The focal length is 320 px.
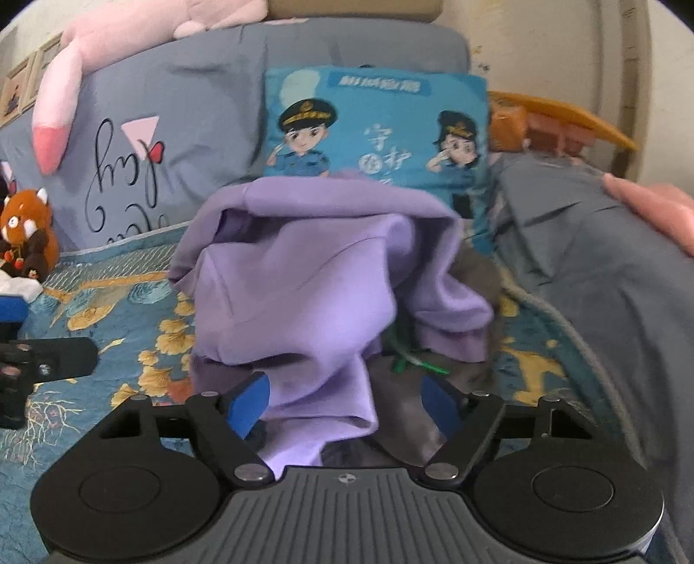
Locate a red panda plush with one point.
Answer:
(28, 234)

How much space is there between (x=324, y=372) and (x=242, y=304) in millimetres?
97

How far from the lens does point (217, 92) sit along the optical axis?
49.5cm

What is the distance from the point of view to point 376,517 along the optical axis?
0.04 meters

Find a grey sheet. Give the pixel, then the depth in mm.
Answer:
(607, 269), 275 mm

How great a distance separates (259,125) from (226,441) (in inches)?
24.03

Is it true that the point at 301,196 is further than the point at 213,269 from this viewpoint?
No

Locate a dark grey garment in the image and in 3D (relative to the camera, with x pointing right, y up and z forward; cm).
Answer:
(407, 408), at (4.5, -8.2, 23.3)

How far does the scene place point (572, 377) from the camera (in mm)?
305

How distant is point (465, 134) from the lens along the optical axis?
0.47m

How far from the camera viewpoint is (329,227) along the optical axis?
0.21 meters

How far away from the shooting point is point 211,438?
66mm

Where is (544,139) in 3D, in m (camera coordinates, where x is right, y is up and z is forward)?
(0.412, 0.342, 0.520)

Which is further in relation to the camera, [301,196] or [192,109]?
[192,109]

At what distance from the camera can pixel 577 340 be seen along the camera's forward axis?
31.8 centimetres

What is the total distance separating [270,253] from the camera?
22.8 cm

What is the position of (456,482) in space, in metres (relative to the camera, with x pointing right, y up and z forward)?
(0.021, -0.035, 0.052)

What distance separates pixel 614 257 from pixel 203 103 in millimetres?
721

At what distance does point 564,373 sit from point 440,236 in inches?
9.84

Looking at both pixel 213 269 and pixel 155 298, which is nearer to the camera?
pixel 213 269
